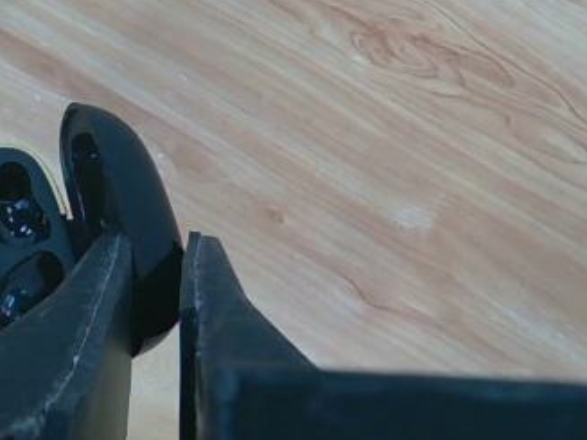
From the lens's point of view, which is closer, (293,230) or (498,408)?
(498,408)

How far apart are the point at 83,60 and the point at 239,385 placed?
36.8 centimetres

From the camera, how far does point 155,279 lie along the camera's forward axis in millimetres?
137

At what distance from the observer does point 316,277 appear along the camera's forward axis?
381 millimetres

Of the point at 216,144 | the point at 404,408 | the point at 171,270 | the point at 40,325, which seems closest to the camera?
the point at 404,408

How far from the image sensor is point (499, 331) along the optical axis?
0.387m

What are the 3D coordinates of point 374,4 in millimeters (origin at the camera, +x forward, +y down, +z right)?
(392, -109, 40)

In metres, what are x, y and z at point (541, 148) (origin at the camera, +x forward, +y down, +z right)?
(0.395, -0.036, 0.119)

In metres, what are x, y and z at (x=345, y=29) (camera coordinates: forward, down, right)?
(0.390, -0.096, 0.025)

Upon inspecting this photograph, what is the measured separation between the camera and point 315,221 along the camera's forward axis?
15.05 inches

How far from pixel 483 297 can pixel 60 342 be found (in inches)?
12.60

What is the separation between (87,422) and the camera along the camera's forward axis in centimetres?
8.9

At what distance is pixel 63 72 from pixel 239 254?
127mm

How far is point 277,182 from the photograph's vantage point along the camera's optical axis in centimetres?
38.2

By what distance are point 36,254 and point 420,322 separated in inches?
10.42

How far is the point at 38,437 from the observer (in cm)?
6.6

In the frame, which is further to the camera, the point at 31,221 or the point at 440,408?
the point at 31,221

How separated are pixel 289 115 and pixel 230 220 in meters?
0.060

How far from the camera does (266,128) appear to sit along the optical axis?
0.383 m

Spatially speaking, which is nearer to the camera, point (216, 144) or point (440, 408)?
point (440, 408)

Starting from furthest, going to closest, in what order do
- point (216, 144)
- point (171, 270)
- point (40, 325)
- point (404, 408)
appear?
point (216, 144) → point (171, 270) → point (40, 325) → point (404, 408)

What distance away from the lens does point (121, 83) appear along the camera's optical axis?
378 mm
